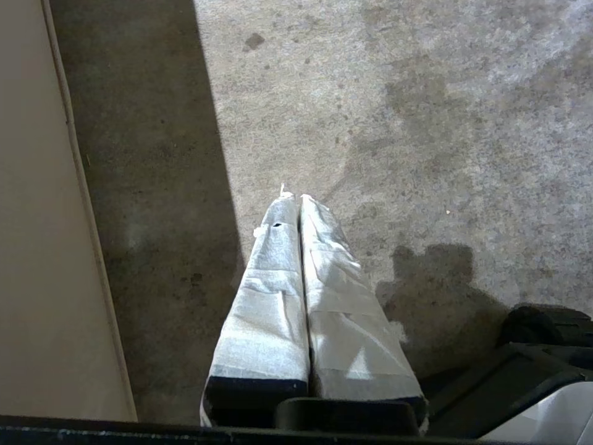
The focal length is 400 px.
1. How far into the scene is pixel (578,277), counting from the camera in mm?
581
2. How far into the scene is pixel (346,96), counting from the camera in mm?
549
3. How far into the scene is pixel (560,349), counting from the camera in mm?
376
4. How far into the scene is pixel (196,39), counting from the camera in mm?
534
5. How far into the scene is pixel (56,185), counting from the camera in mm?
314
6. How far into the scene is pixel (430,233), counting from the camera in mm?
567
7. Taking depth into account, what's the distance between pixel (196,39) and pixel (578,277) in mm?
616
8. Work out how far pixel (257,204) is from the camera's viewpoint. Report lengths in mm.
552
